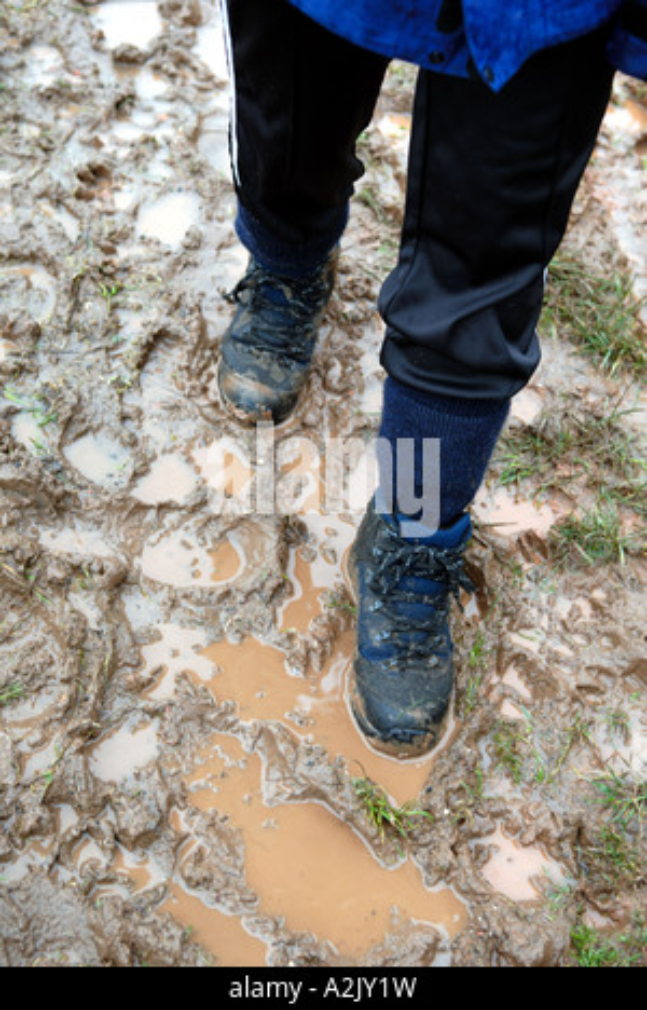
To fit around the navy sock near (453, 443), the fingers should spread 0.4 ft.
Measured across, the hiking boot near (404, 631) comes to 0.3 ft.
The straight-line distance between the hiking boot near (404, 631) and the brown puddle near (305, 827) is 0.7 ft.
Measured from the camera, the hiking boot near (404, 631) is 4.8 ft away.
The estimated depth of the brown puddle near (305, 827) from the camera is 4.6 ft.
